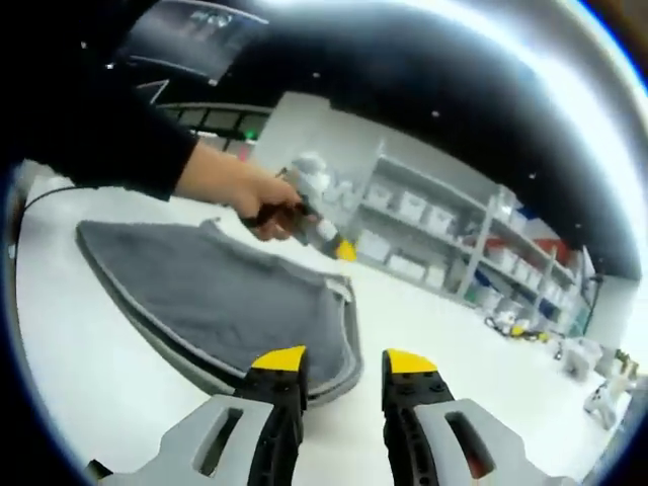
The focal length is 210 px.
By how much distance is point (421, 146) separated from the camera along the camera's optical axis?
269.7 cm

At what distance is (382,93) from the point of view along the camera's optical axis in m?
2.16

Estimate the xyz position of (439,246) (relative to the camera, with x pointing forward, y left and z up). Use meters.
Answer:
(2.737, -1.402, 0.074)

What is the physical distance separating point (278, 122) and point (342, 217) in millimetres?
1665

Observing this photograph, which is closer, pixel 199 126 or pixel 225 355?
pixel 225 355

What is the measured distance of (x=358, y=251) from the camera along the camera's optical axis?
2.45m

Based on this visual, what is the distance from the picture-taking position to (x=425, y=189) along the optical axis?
2492 mm

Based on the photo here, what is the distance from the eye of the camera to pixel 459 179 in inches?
105.90

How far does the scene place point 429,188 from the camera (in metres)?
2.38

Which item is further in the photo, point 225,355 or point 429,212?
point 429,212

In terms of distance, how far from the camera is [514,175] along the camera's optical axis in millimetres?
2236

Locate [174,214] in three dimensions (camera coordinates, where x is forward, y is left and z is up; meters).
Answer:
(0.438, 0.430, 0.099)

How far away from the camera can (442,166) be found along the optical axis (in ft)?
8.84

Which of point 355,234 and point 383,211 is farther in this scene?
point 355,234

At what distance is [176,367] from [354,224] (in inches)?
108.49

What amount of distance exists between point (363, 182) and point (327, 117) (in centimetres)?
143.3

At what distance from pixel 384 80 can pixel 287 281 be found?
2694 mm
